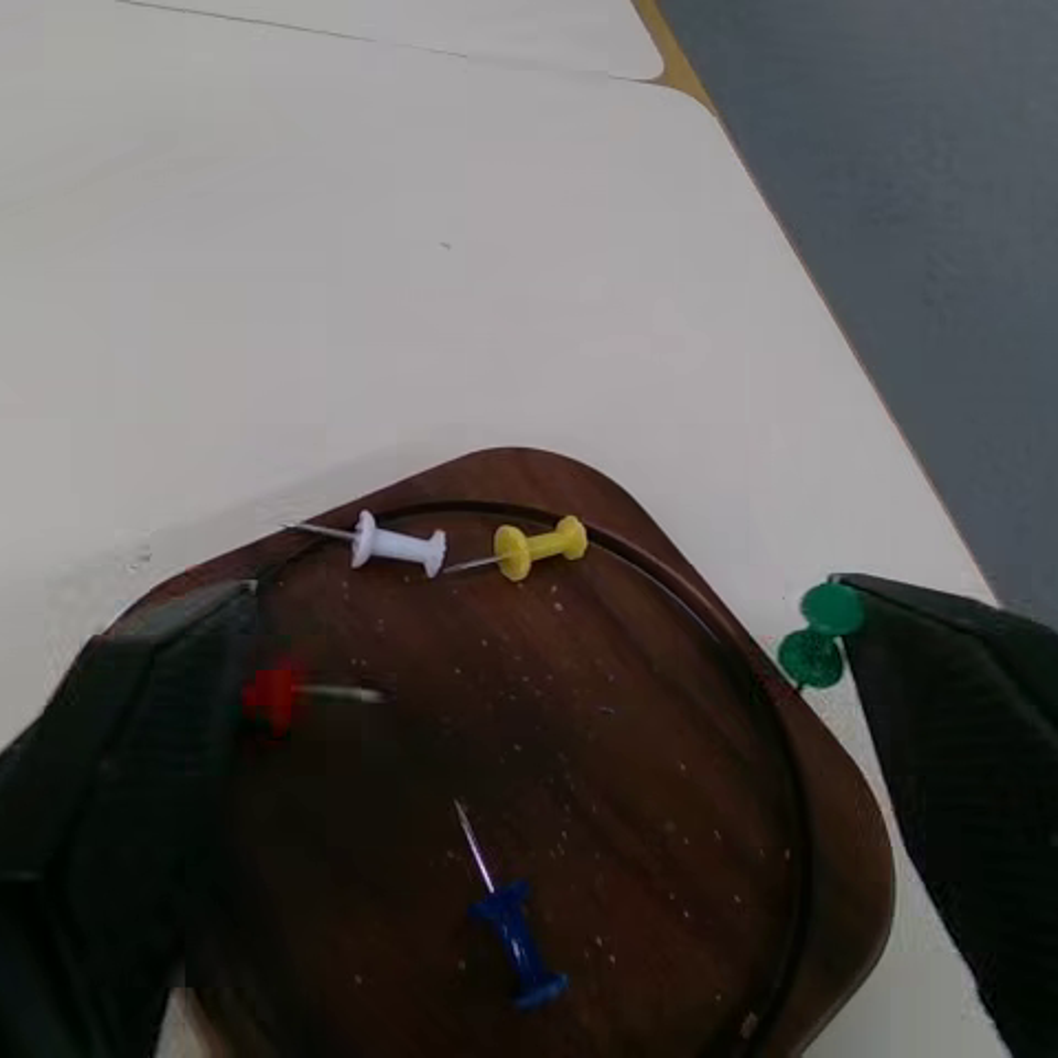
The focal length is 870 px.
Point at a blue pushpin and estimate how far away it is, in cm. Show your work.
Position in the image: (503, 904)
Edges: (455, 800), (544, 1002)
Size in the image = sqrt((544 - 455)**2 + (1002 - 800)**2) = 221 px
Actual size ~ 2.7 cm
Depth = focal length * actual size / size in the image = 870 * 2.7 / 221 = 10.6 cm
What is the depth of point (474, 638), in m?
0.137
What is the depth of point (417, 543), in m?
0.140
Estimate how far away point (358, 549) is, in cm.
13.6
